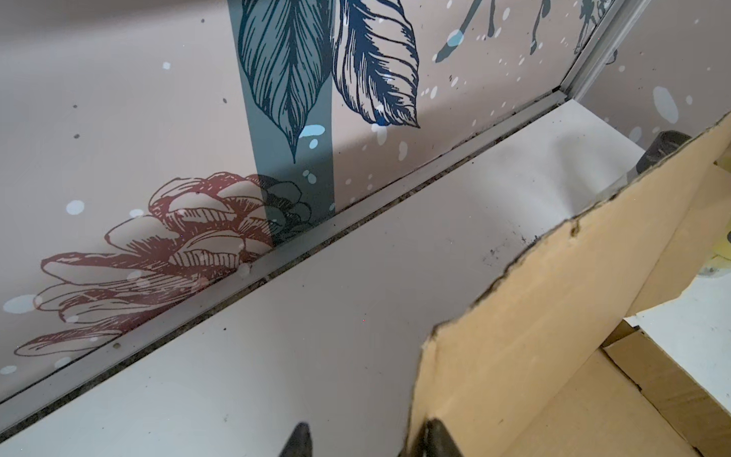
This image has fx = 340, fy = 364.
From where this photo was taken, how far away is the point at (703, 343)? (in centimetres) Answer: 38.6 centimetres or so.
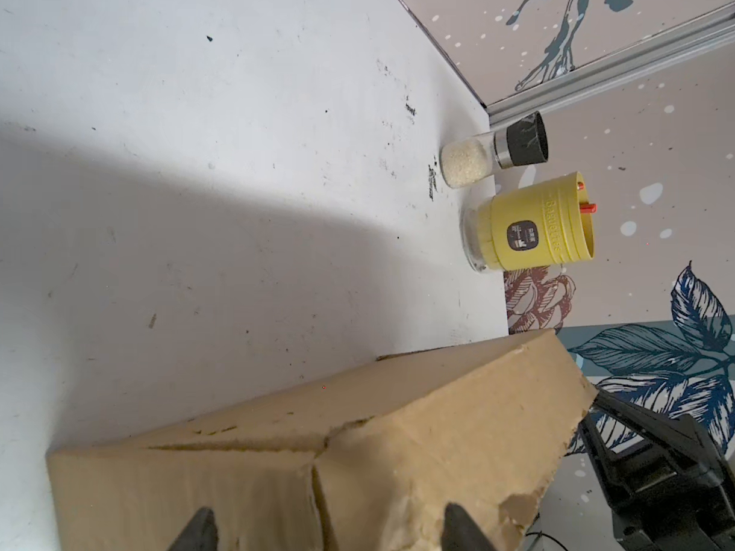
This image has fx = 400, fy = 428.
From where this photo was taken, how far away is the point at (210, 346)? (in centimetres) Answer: 24.7 centimetres or so.
